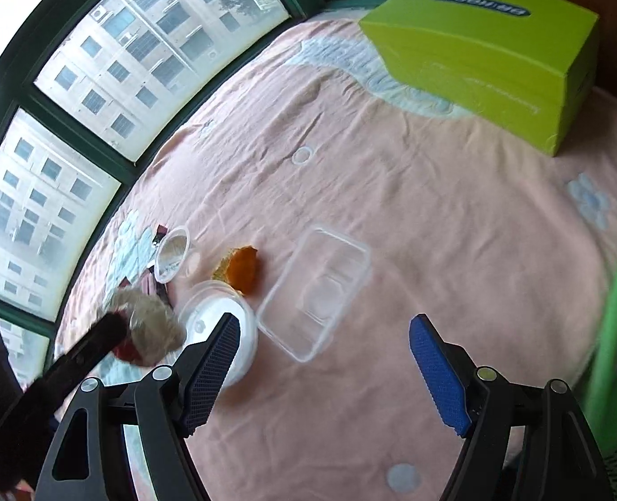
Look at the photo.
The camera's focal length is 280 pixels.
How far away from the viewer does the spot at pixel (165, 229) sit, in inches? That's 14.2 inches.
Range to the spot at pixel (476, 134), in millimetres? Estimated at 189 millimetres.
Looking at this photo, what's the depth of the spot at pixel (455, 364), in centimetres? Depth: 7.5 centimetres.
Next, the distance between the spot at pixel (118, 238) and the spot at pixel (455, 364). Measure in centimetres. Around 60.9 centimetres.
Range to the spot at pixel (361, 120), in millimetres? The depth is 261 millimetres.
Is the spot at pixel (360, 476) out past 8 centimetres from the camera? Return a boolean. True
